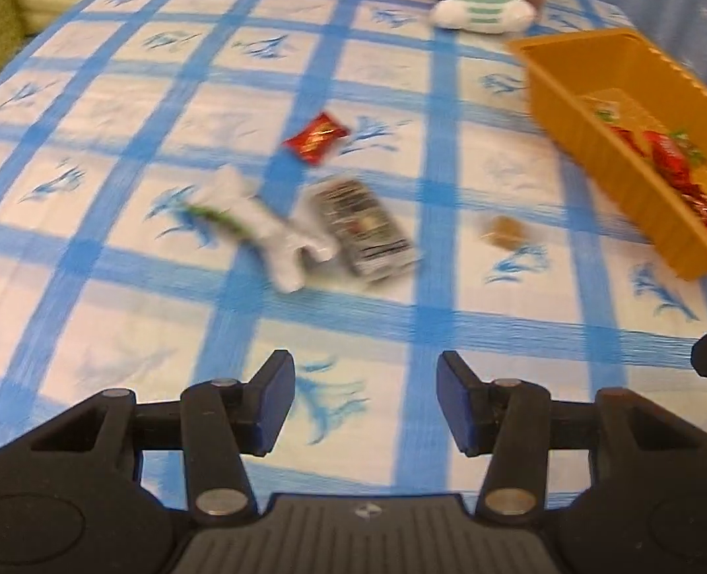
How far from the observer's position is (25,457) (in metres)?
0.07

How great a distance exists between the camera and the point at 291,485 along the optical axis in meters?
0.24

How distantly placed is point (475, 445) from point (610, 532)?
4.5 centimetres

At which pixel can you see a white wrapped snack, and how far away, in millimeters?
(268, 227), 300 millimeters

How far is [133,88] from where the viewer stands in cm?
40.2

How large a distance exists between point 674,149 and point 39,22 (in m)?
1.36

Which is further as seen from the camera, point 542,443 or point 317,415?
point 317,415

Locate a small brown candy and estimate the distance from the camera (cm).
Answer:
(502, 228), 33.3 cm

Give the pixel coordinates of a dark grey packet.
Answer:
(367, 228)

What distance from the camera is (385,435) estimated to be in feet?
0.84

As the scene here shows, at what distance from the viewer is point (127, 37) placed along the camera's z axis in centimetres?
45.0

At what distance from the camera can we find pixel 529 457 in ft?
0.24

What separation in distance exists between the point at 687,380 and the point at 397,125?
1.001 feet

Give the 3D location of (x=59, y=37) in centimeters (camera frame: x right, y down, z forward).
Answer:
(-35.0, -28.3, 44.9)

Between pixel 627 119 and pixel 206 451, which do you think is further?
pixel 627 119

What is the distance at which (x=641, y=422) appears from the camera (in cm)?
8.1

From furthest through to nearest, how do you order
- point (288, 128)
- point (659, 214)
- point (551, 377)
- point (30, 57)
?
point (30, 57) > point (288, 128) > point (659, 214) > point (551, 377)

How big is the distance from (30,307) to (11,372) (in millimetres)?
48

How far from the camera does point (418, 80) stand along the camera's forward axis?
17.16 inches

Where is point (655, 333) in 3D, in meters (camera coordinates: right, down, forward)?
(0.213, 0.037, 0.302)

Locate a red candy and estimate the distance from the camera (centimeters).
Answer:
(315, 139), 36.1 centimeters
